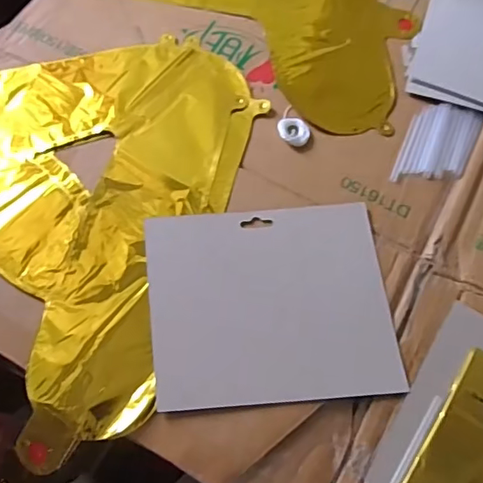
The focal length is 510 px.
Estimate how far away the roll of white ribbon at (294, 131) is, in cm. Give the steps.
Edge pixels: (277, 132), (311, 132)
Actual size ≈ 3.1 cm
Size in the image = 311 − 277 = 34 px
Depth = focal length × actual size / size in the image = 510 × 3.1 / 34 = 46.5 cm
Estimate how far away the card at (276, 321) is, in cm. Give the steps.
Edge pixels: (150, 320), (388, 301)
Actual size ≈ 19.4 cm
Size in the image = √((388 − 150)² + (320 − 301)²) = 239 px
Depth = focal length × actual size / size in the image = 510 × 19.4 / 239 = 41.4 cm
